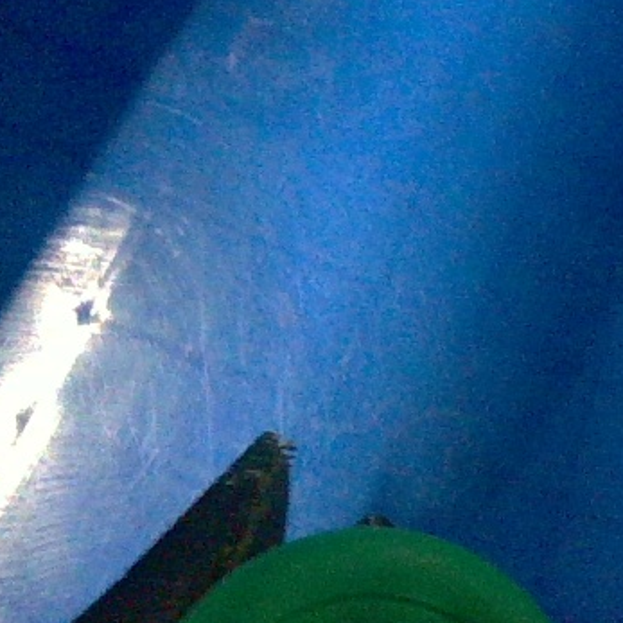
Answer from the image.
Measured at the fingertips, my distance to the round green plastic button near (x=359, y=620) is 37 millimeters.
